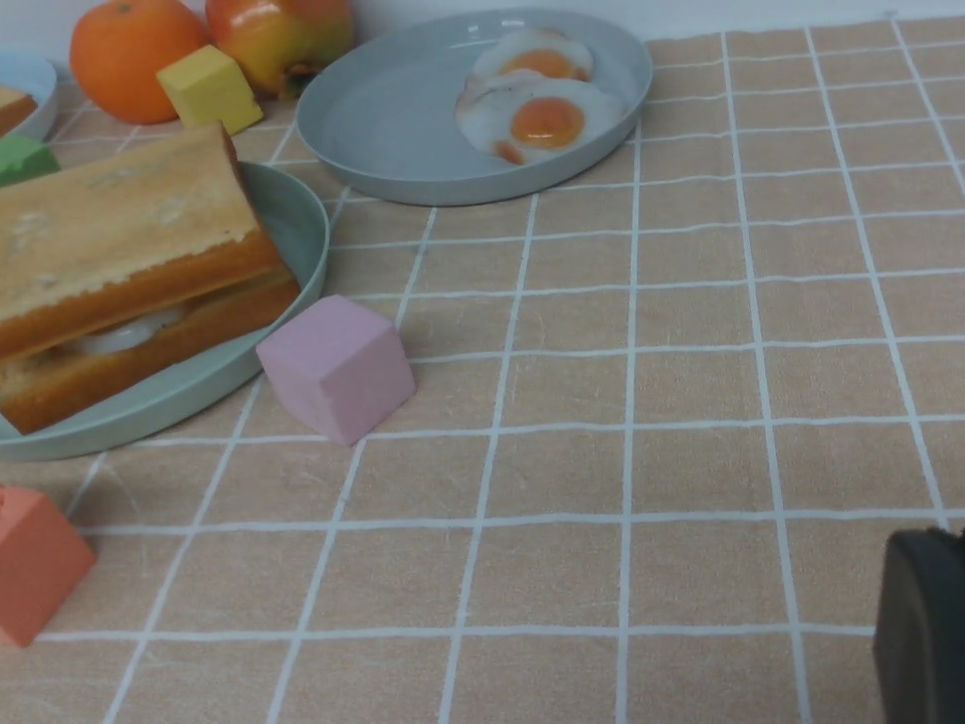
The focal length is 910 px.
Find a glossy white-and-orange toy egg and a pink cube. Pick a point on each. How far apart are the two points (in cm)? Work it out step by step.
Glossy white-and-orange toy egg: pixel (529, 117), depth ≈ 46.2 cm
Pink cube: pixel (332, 358), depth ≈ 30.8 cm
Difference across the image ≈ 13.8 cm
Depth difference = 46.2 - 30.8 = 15.4 cm
Straight-line distance = sqrt(difference across the image^2 + depth difference^2) = sqrt(13.8^2 + 15.4^2) = 20.7 cm
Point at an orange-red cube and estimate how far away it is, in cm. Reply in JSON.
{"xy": [10, 559], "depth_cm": 27.1}
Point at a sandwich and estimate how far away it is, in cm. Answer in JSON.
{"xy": [118, 269], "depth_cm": 33.6}
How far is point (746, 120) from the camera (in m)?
0.47
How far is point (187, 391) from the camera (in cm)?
32.9
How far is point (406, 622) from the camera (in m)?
0.27
